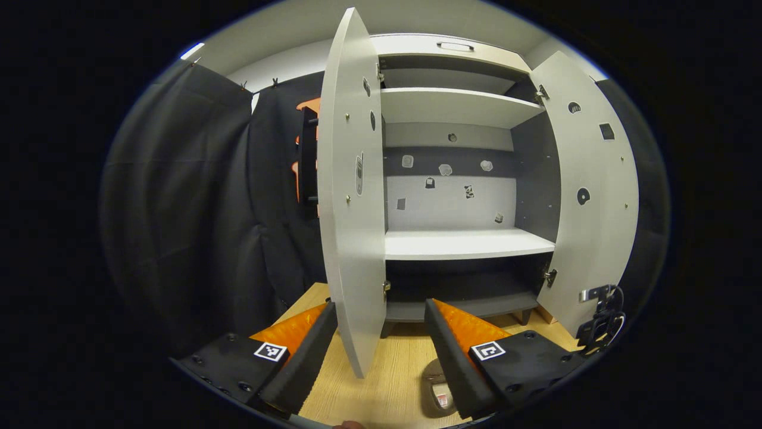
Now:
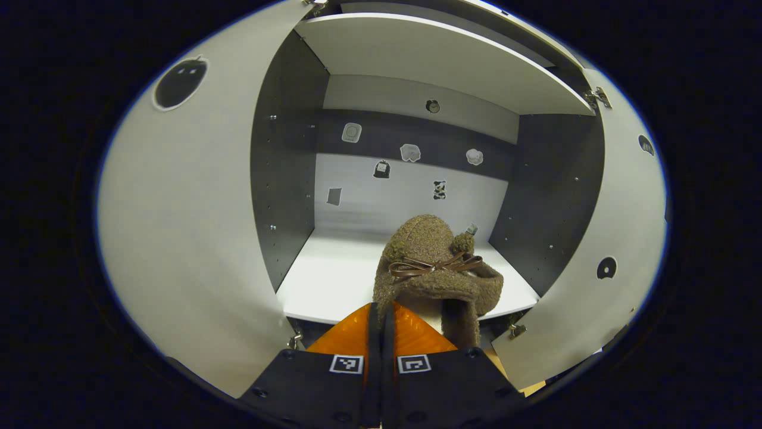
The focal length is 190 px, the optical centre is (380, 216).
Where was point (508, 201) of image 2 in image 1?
[518, 192]
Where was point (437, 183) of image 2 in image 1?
[466, 187]
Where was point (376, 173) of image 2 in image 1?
[426, 185]
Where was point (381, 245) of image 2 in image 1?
[438, 232]
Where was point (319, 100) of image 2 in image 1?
[384, 142]
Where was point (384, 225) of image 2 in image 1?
[437, 220]
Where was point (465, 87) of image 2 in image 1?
[468, 121]
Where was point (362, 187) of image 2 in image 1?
[418, 196]
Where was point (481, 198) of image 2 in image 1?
[500, 193]
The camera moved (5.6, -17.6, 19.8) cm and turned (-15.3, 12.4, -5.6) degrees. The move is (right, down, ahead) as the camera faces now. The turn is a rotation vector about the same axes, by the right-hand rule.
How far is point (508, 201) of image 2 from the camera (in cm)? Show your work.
Match in image 1: (518, 192)
Lens distortion: too large to triangulate
Depth ≈ 44.2 cm
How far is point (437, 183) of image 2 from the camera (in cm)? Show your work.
Match in image 1: (466, 187)
Lens distortion: too large to triangulate
Depth ≈ 44.1 cm
